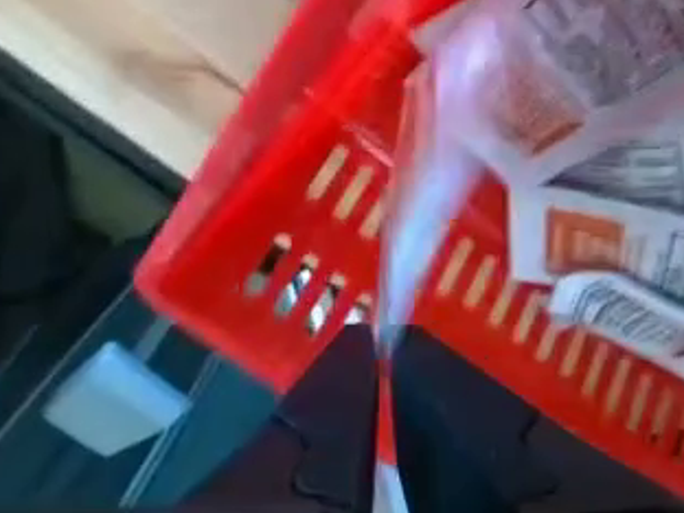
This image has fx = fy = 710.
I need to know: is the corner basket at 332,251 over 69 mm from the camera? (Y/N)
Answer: Y
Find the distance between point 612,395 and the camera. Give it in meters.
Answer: 0.169 m
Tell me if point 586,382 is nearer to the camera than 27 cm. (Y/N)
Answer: Y
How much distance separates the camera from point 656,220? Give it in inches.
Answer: 5.1 in
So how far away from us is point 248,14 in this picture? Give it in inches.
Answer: 5.7 in
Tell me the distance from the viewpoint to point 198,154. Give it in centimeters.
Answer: 19.1 cm
